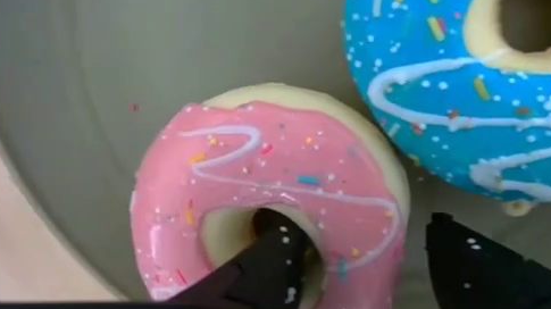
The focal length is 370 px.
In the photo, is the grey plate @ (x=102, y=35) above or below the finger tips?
Above
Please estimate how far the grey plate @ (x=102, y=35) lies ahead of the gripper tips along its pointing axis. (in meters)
0.026 meters
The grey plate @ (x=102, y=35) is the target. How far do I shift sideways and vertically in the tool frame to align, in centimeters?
Left by 8.3 centimeters and up by 5.3 centimeters
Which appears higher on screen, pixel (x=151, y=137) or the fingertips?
Pixel (x=151, y=137)
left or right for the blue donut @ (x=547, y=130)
Right
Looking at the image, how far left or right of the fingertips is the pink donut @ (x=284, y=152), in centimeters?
Left by 2.1 centimeters
